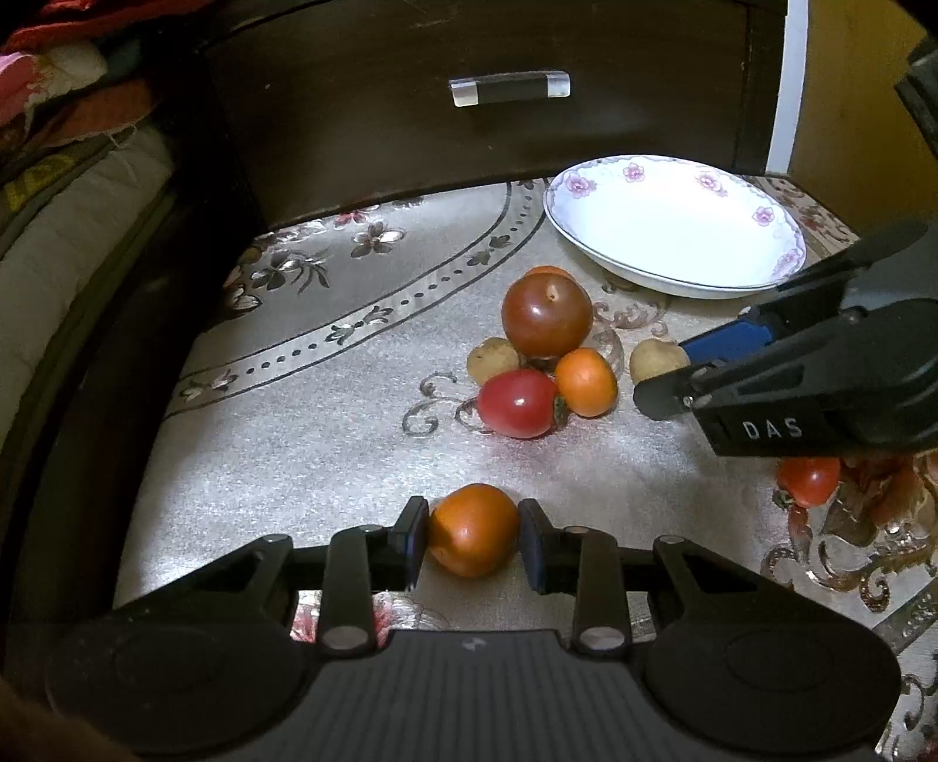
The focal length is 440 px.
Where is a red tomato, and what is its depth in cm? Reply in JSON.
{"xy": [516, 400], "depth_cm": 17.6}
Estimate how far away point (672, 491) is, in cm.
16.5
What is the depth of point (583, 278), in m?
0.26
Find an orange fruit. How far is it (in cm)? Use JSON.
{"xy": [473, 527], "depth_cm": 13.7}
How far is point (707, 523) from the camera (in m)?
0.15
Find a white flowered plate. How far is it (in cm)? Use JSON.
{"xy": [675, 225], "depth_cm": 27.1}
